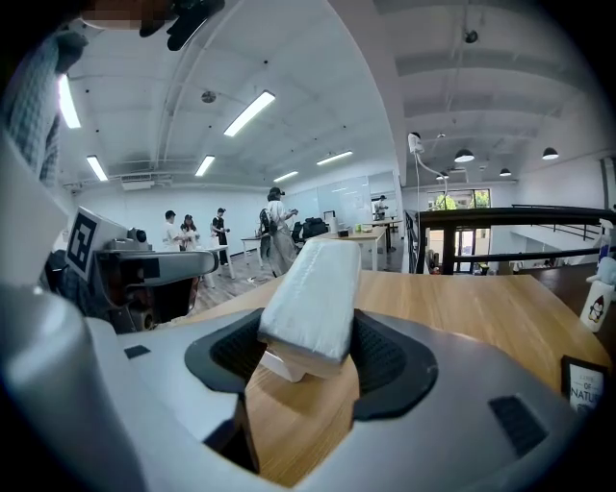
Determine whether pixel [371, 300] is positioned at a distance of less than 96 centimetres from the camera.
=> yep
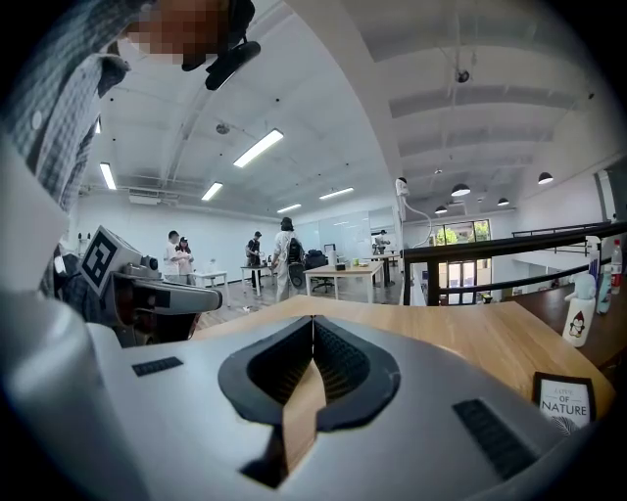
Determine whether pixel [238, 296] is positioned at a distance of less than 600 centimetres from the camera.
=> yep
